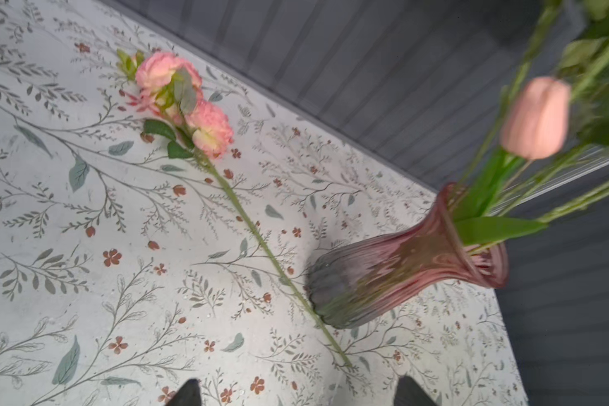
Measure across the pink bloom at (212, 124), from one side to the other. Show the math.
True size ≈ 5.3 cm
Edge pixels: (195, 144), (224, 113)
Apparent size = √((224 - 195)² + (144 - 113)²) = 42 px
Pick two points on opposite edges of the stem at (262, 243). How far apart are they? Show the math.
True size ≈ 34.6 cm
Edge pixels: (195, 148), (350, 367)
Apparent size = √((350 - 195)² + (367 - 148)²) = 268 px
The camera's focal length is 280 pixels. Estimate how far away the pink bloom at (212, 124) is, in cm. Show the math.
Distance = focal length × true size / apparent size = 280 × 5.3 / 42 = 35.3 cm
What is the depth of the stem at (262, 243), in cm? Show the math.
Distance = focal length × true size / apparent size = 280 × 34.6 / 268 = 36.1 cm
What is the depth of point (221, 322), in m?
0.312
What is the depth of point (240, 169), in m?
0.407
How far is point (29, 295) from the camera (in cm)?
23.3
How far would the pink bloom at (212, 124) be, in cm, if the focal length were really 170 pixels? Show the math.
Distance = focal length × true size / apparent size = 170 × 5.3 / 42 = 21.5 cm
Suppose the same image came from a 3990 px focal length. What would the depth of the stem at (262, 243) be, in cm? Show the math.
Distance = focal length × true size / apparent size = 3990 × 34.6 / 268 = 515.1 cm
